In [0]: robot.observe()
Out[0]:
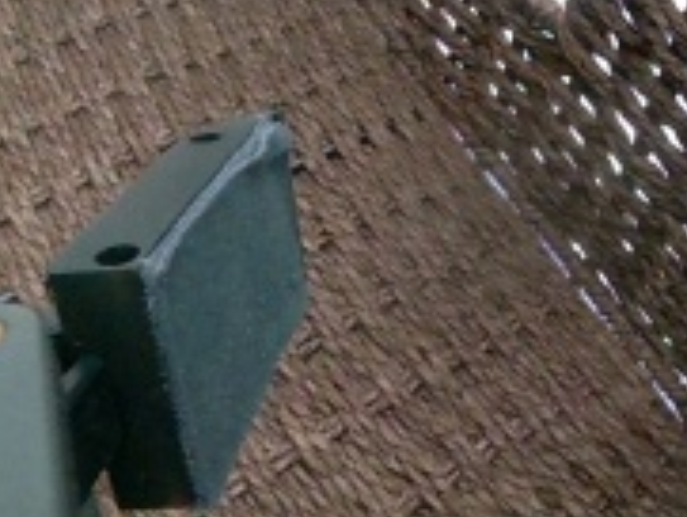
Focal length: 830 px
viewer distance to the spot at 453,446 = 215mm.
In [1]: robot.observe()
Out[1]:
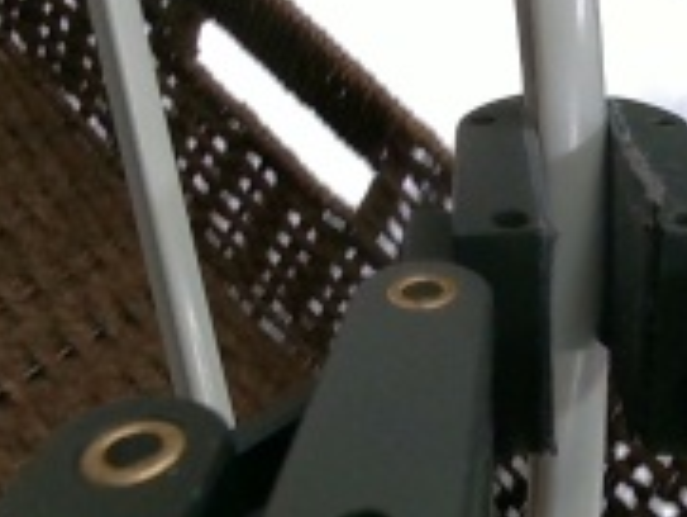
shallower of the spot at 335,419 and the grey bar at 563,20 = The spot at 335,419.
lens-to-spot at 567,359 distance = 101mm.
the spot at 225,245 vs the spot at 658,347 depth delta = 244mm.
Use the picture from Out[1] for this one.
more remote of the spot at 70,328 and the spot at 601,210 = The spot at 70,328.
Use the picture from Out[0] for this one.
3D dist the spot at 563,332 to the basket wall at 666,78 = 88mm.
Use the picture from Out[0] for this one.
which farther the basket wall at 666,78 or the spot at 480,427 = The spot at 480,427.
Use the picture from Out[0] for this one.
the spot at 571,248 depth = 233mm.
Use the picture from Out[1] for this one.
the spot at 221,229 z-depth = 323mm.
